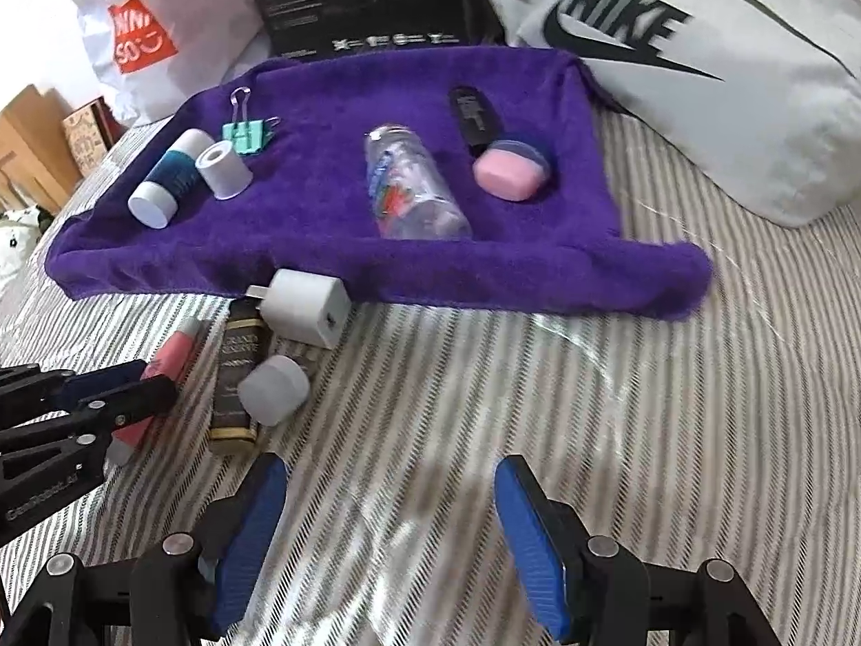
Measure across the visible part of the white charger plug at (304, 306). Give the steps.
Physical span ≈ 4.8 cm
Opposite edges: (247, 293), (348, 317)
Span in the image = √((348 - 247)² + (317 - 293)²) = 104 px
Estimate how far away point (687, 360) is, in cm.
14.8
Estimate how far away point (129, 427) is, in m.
0.176
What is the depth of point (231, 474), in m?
0.169
